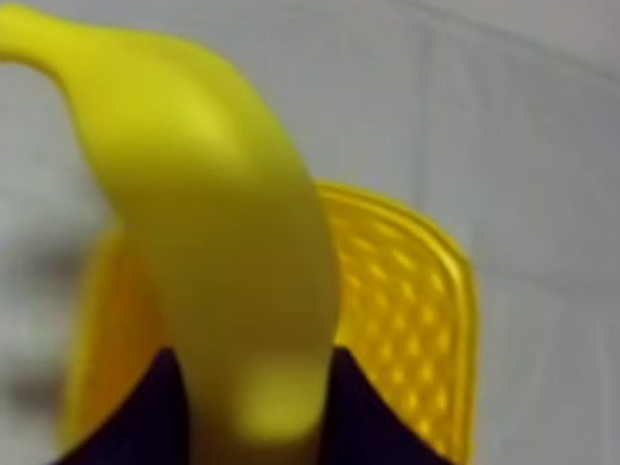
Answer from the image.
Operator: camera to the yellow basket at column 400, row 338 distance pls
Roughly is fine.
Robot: 0.35 meters
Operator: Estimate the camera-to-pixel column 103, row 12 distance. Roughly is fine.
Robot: 0.39 meters
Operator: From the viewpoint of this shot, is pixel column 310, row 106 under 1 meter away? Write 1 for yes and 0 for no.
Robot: 1
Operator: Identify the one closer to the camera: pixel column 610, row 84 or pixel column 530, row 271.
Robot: pixel column 530, row 271
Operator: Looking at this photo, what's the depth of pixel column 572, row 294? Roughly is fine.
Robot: 0.45 meters
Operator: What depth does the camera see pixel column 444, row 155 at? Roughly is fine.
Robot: 0.44 meters
